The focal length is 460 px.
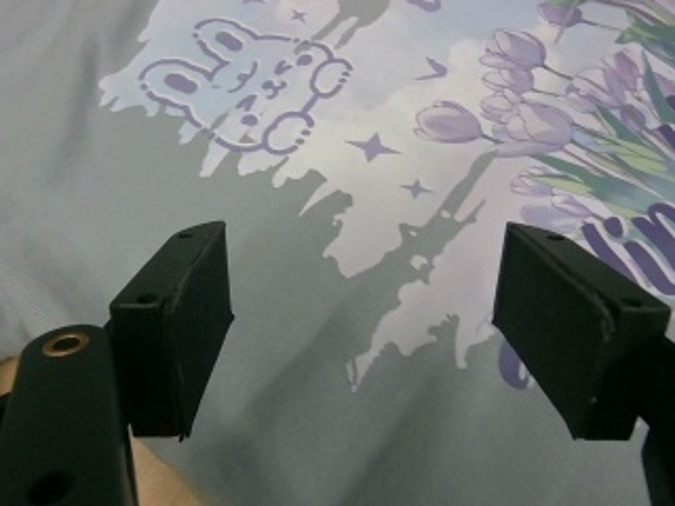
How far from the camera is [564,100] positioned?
0.172m

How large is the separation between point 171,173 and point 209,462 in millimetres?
94

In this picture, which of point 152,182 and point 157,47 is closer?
point 152,182

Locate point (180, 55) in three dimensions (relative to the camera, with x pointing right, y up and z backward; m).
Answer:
(-0.064, 0.080, -0.183)

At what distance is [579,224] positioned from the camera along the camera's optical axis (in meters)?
0.149

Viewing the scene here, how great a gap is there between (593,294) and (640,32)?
0.557 feet

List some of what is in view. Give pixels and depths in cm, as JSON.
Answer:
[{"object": "cloth", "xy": [15, 159], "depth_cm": 16.0}]

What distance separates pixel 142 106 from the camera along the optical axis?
17.1 centimetres

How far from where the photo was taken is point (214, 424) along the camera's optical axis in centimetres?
12.2

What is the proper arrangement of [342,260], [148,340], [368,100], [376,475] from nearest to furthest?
[148,340]
[376,475]
[342,260]
[368,100]

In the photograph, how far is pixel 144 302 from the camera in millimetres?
72

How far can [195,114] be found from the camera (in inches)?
6.65

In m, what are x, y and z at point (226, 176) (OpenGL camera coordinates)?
(-0.038, 0.027, -0.157)

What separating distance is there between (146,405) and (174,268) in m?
0.023

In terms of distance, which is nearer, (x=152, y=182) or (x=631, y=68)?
(x=152, y=182)

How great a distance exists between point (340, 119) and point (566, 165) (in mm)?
80

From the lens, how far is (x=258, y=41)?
7.36 inches

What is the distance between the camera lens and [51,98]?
17.3cm
